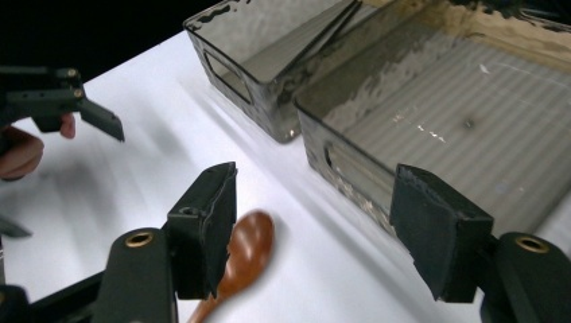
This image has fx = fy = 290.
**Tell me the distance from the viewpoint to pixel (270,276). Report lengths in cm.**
21.5

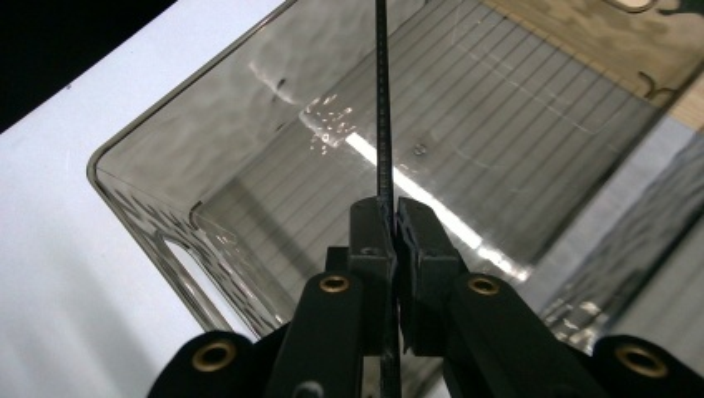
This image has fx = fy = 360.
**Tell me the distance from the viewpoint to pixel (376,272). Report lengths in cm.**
7.5

